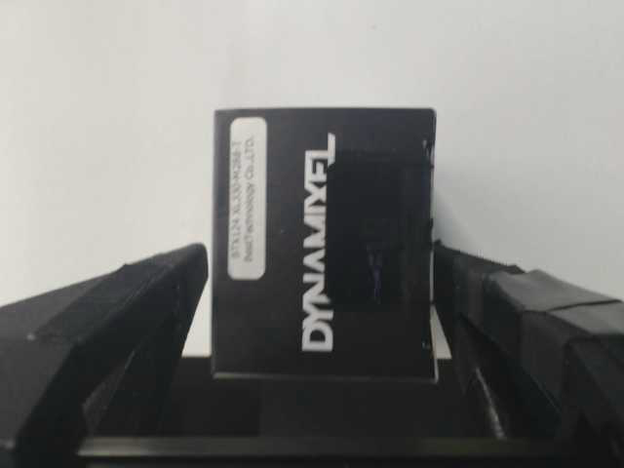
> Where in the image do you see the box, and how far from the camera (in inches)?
column 273, row 292, 5.1 in
